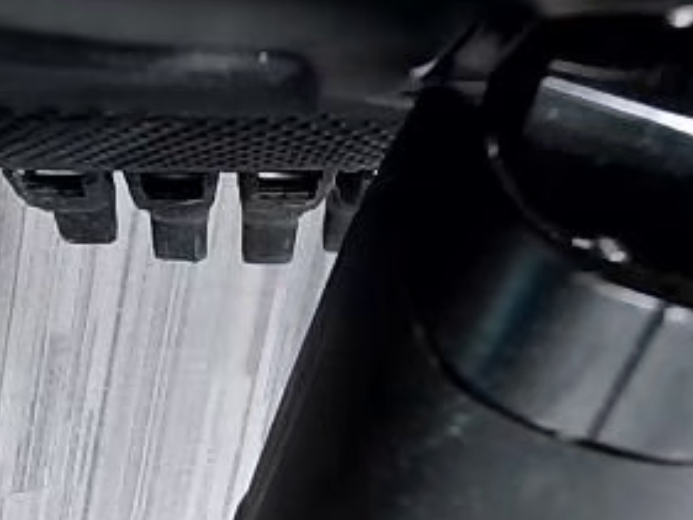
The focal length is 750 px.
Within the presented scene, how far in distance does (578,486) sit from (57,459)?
0.893m

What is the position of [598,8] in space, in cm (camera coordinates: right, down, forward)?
(2.0, -2.0, 6.4)

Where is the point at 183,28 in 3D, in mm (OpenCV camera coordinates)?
(-13, -19, 60)

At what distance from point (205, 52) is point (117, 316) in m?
0.860

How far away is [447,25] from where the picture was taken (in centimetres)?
6.4

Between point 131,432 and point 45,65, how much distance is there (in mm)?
965

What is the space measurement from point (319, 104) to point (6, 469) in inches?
33.50

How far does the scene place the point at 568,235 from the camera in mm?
67

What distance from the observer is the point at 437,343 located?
69 mm

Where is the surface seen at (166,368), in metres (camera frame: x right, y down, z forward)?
(-0.244, 0.147, 0.979)

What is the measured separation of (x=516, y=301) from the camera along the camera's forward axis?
6.6 centimetres

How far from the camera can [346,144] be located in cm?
9.5

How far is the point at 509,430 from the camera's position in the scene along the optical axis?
7.0 centimetres

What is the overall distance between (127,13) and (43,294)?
782 mm

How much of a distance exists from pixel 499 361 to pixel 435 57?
2.7 centimetres

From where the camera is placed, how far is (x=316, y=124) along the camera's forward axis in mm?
89

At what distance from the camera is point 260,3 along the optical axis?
0.059 metres

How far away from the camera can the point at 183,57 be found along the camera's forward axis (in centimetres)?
6.3
